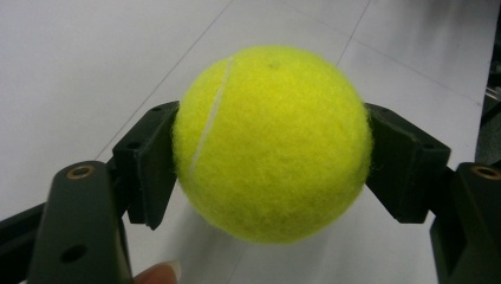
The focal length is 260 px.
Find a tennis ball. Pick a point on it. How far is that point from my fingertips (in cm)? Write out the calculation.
Where the fingertips would meet: pixel (261, 130), depth ≈ 10.8 cm
Tennis ball: pixel (272, 131), depth ≈ 7.5 cm
Ahead = object depth - fingertip depth = 7.5 - 10.8 = -3.3 cm
Right of the fingertips ≈ 0.2 cm
Down from the fingertips ≈ 0.2 cm
Distance = sqrt(ahead^2 + right^2 + down^2) = sqrt((-3.3)^2 + 0.2^2 + 0.2^2) = 3.3 cm
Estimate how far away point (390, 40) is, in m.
0.21
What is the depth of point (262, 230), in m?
0.08
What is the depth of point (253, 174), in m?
0.08
